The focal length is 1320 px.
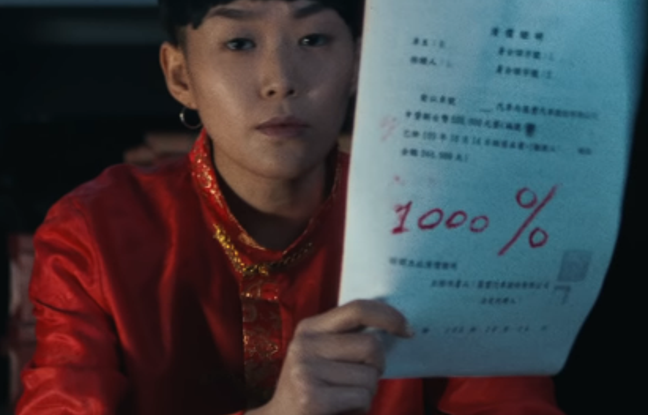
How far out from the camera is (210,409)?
128cm

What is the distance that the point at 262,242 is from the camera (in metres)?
1.32

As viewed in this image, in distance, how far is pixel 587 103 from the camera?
808 mm

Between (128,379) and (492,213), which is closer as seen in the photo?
(492,213)

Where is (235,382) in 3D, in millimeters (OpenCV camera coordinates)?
(-86, 168, 1292)

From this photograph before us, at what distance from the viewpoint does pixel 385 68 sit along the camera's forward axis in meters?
0.74

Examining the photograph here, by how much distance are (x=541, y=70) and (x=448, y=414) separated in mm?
542

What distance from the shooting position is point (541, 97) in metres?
0.79

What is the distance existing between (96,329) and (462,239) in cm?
50

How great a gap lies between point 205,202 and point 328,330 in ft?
1.48

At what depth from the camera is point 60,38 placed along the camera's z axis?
2558 millimetres

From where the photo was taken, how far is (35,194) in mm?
2228

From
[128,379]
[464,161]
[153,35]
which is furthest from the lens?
[153,35]

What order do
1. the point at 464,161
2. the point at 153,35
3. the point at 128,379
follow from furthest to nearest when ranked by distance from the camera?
the point at 153,35, the point at 128,379, the point at 464,161

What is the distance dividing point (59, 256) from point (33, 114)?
1501 millimetres

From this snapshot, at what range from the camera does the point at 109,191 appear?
1.31m

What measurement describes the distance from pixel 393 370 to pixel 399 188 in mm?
139

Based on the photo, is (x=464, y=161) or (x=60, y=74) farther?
(x=60, y=74)

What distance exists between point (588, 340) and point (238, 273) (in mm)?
1468

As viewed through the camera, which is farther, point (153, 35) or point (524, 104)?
point (153, 35)

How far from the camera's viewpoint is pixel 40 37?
255 cm

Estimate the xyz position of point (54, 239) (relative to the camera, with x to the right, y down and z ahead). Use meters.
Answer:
(-0.26, 0.03, 1.26)

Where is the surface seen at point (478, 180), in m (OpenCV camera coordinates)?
(0.09, -0.02, 0.79)
